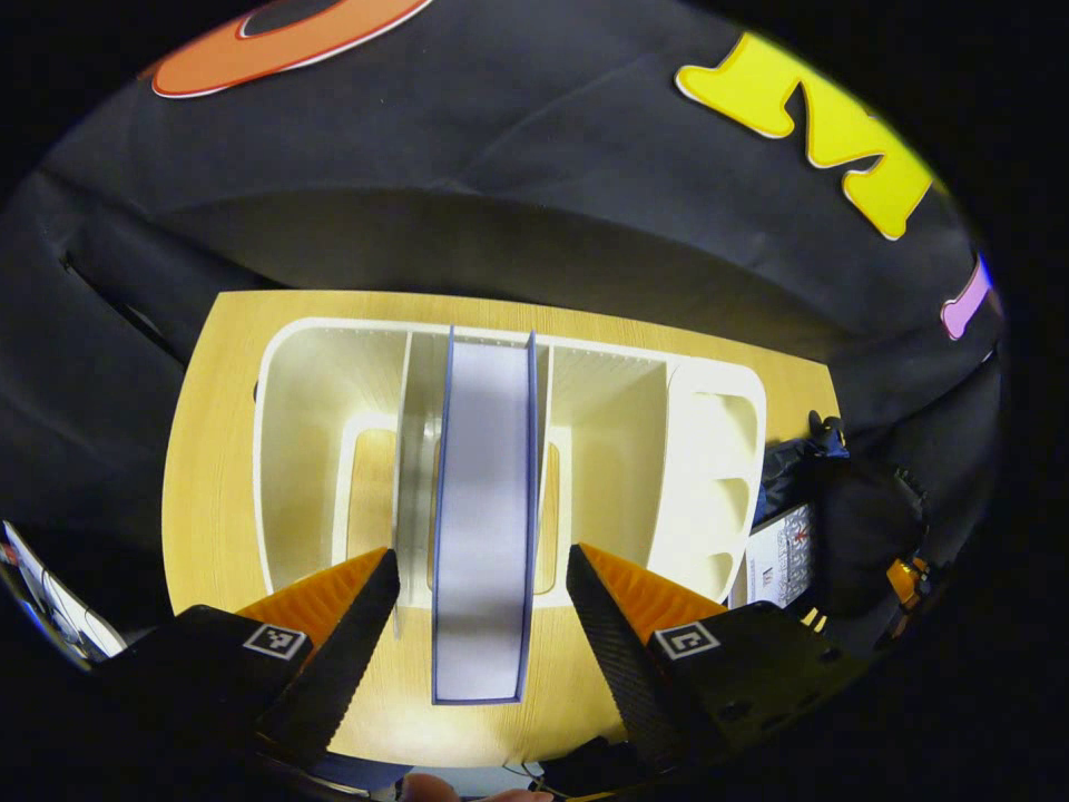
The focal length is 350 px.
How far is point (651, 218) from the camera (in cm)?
25.0
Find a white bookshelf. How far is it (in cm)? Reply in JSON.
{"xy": [293, 368], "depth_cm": 18.6}
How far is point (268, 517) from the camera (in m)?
0.161
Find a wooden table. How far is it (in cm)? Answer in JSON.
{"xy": [211, 446], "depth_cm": 30.0}
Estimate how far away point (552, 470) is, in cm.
34.6
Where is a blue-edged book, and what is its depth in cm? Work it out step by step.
Pixel: (484, 512)
Endpoints: (436, 515), (535, 521)
Span in pixels = sqrt((535 - 436)^2 + (521 - 515)^2) = 99 px
Actual span ≈ 3.1 cm
Distance from the camera = focal length * actual span / span in pixels = 350 * 3.1 / 99 = 11.0 cm
